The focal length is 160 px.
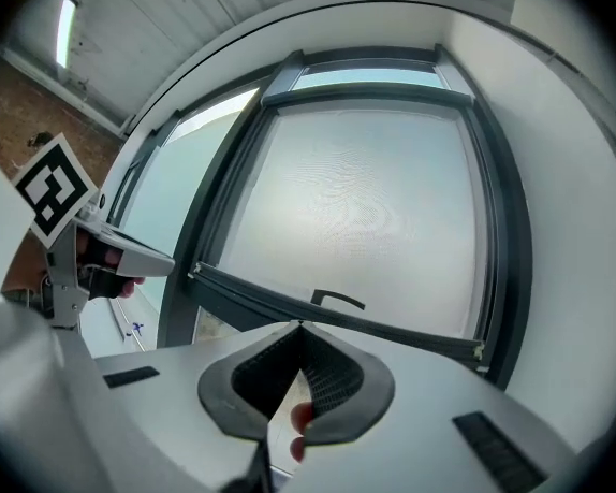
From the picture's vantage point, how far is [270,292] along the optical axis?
0.391 m

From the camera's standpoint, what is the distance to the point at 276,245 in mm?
473

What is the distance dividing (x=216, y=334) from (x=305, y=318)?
38.3 cm

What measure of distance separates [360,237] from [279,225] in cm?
23.8

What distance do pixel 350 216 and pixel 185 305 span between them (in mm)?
623

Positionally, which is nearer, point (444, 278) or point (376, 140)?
point (444, 278)

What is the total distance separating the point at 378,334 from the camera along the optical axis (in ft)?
0.958

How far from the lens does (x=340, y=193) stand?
454 mm

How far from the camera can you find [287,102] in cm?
54.0

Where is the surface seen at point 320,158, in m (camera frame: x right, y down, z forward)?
(0.044, -0.297, 0.508)

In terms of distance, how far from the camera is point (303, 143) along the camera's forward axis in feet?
1.806

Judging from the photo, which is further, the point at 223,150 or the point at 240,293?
the point at 223,150

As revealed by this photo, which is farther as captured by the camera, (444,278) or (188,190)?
(188,190)

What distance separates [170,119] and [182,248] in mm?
2120

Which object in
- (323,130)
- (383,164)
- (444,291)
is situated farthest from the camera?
(323,130)

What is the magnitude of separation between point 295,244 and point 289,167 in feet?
0.948

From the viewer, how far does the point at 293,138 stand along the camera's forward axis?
0.573m

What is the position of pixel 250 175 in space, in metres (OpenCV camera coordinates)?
(-0.223, -0.277, 0.580)

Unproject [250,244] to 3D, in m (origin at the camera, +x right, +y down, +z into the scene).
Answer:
(-0.185, -0.006, 0.503)

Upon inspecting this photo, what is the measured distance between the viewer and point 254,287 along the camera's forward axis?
404mm

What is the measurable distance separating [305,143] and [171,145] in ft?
4.897

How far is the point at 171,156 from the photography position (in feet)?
3.236

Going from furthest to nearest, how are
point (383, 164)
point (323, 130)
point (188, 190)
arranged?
1. point (188, 190)
2. point (323, 130)
3. point (383, 164)
